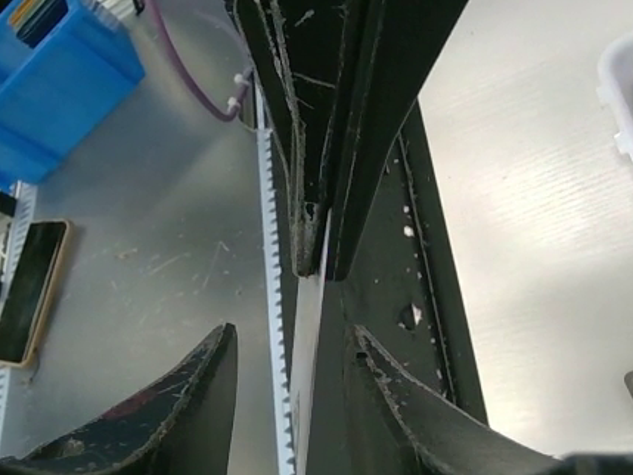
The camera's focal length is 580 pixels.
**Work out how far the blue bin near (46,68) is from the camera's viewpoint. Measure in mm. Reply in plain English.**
Approximately 614 mm.

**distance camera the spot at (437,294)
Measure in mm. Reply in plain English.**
395 mm from the camera.

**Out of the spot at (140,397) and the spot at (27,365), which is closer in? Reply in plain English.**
The spot at (140,397).

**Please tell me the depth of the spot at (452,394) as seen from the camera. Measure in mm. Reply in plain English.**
About 364 mm from the camera.

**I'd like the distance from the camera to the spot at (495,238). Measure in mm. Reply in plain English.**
I'd estimate 389 mm.

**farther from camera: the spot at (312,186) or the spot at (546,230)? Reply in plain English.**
The spot at (546,230), it's more distant.

